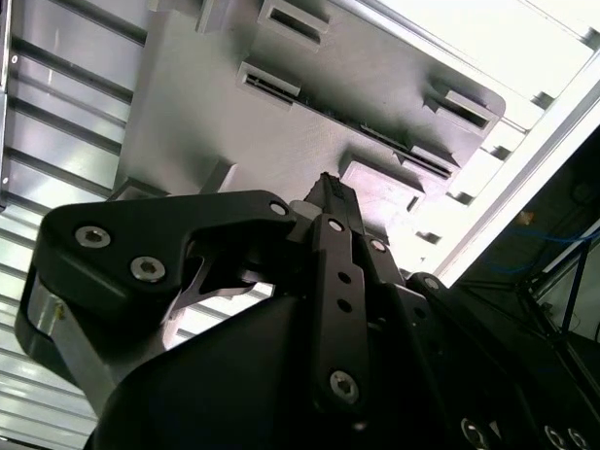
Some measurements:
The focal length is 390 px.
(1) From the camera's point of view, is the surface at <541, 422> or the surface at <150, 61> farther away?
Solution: The surface at <150, 61> is further away.
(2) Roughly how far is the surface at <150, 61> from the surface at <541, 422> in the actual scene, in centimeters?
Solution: Best guess: 25.3 centimetres.
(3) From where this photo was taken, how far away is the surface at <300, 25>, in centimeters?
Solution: Estimated at 20.2 centimetres.
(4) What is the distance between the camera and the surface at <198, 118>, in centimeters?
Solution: The depth is 25.0 centimetres.
